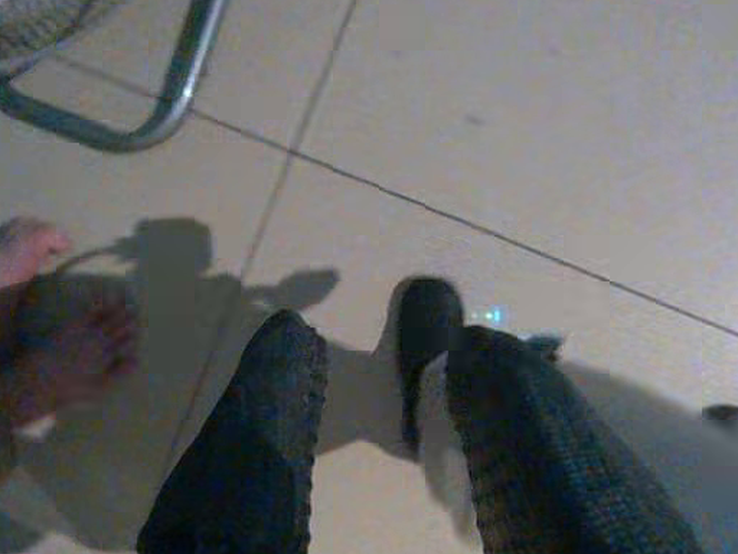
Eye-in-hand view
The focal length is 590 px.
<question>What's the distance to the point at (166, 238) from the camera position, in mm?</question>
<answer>The point at (166, 238) sits 638 mm from the camera.</answer>
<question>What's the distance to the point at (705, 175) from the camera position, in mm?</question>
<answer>The point at (705, 175) sits 607 mm from the camera.</answer>
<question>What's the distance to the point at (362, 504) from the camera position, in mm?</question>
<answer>The point at (362, 504) sits 625 mm from the camera.</answer>
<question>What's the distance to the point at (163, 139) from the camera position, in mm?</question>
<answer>The point at (163, 139) sits 619 mm from the camera.</answer>
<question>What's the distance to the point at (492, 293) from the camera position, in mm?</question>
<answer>The point at (492, 293) sits 617 mm from the camera.</answer>
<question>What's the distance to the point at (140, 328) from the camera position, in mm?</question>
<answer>The point at (140, 328) sits 640 mm from the camera.</answer>
